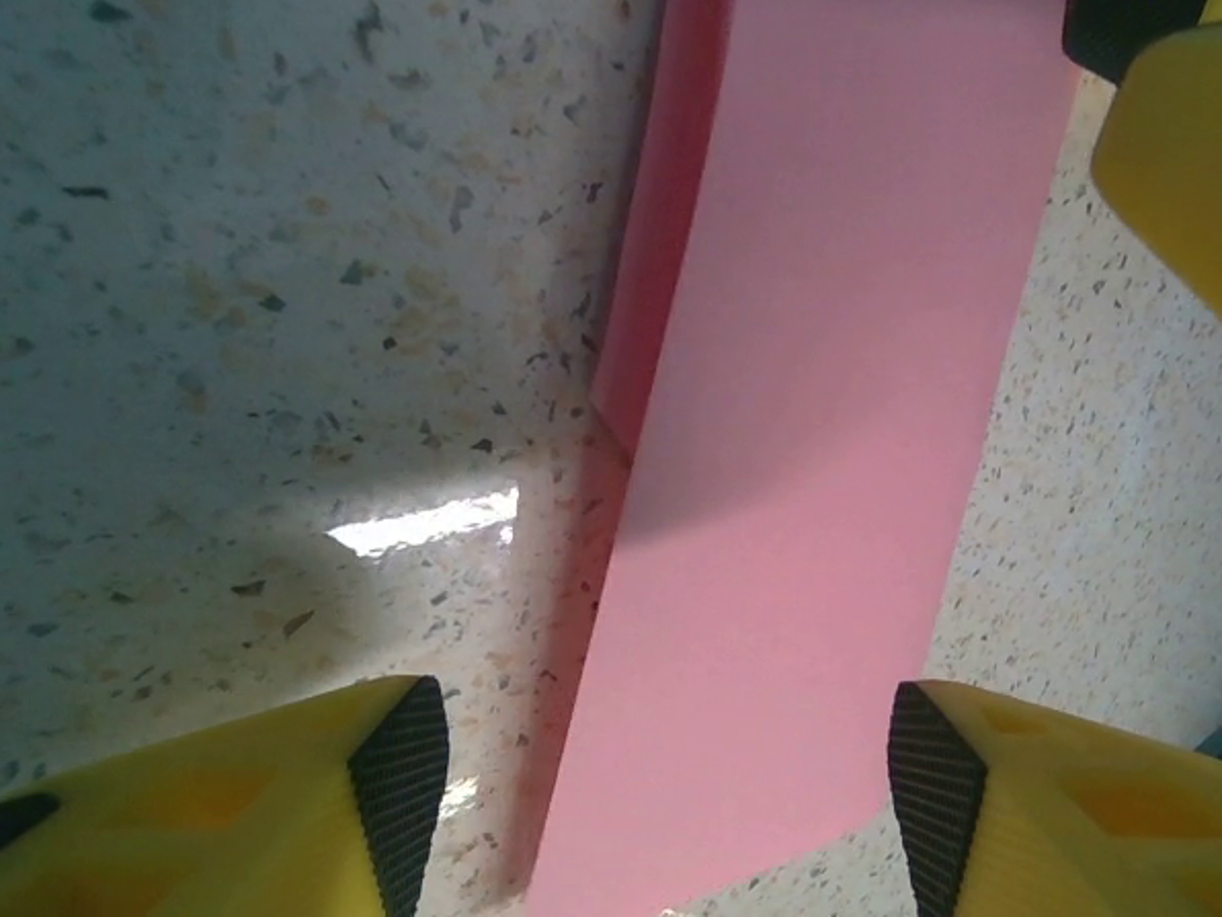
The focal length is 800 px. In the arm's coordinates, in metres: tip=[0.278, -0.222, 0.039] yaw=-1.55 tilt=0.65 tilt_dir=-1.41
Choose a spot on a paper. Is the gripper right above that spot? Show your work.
Paper: pixel (821, 446)
Spot straight below the gripper: (545, 599)
Error right in the image ≈ 0.053 m
Error up in the image ≈ 0.011 m
Image right, in the arm's axes = (cos(yaw), sin(yaw)) = (cos(-1.55), sin(-1.55)) = (0.021, -1.000)
Image up, in the arm's axes = (-sin(yaw), cos(yaw)) = (1.000, 0.021)
Move = error right · image right + error up · image up = 0.053 · (0.021, -1.000) + 0.011 · (1.000, 0.021) = (0.012, -0.053) m
Goal = tip + move = (0.278, -0.222) + (0.012, -0.053) = (0.290, -0.275) m
Length of the move = √(0.012² + (-0.053)²) = 0.054 m
Lined up (within 0.02 m)? 0.054 ≥ 0.02, so no
